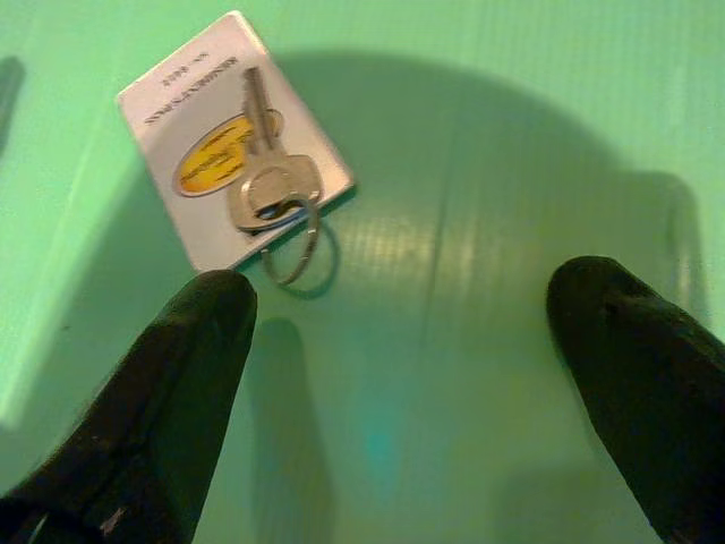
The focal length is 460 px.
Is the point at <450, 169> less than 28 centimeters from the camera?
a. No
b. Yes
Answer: b
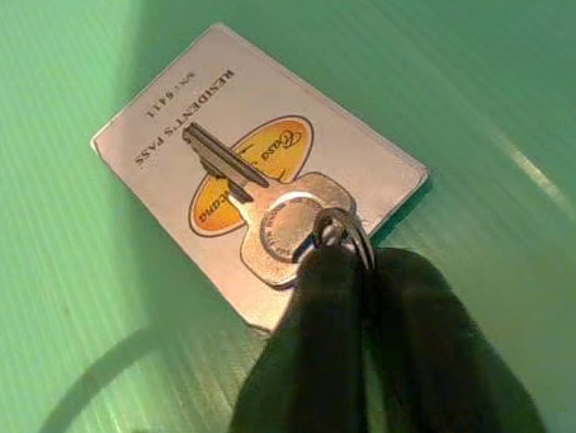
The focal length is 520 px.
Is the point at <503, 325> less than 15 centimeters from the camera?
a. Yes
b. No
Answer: a
